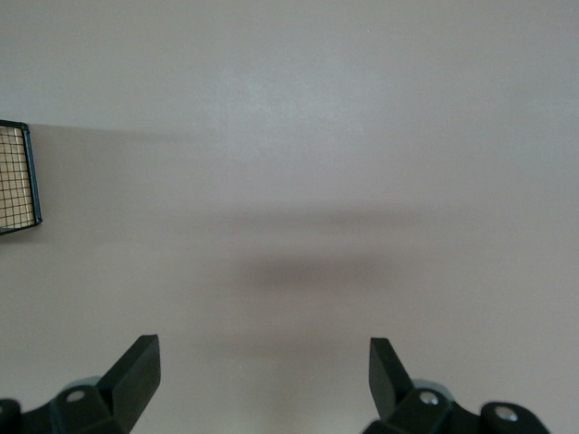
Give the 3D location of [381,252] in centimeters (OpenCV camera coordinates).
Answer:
(14.5, 5.6, 56.3)

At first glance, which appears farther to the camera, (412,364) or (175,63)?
(412,364)

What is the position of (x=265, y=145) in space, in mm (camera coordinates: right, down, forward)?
(-35, -107, 538)

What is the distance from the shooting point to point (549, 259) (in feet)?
1.84

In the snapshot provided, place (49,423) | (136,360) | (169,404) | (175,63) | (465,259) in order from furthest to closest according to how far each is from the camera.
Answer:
(169,404), (465,259), (175,63), (136,360), (49,423)

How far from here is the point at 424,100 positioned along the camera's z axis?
1.714 ft

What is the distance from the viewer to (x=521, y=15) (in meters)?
0.50

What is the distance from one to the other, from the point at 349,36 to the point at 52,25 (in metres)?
0.43

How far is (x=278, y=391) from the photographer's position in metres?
0.61

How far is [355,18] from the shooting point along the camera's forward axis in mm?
506

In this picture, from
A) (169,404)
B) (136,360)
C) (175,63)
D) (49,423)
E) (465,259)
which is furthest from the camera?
(169,404)

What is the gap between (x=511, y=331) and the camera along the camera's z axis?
0.58 metres

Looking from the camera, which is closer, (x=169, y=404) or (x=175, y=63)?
(x=175, y=63)

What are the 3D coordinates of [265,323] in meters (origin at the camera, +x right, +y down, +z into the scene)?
(-0.038, 0.175, 0.587)

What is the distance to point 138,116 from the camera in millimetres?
535

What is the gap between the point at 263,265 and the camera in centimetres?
57.0

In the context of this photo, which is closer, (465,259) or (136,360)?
(136,360)

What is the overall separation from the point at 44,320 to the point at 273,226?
0.42 meters

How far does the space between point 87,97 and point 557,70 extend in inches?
27.21

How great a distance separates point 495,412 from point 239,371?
1.856 feet

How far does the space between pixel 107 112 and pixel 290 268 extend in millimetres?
366

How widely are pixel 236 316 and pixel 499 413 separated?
523 mm

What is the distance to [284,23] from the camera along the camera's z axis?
20.02 inches
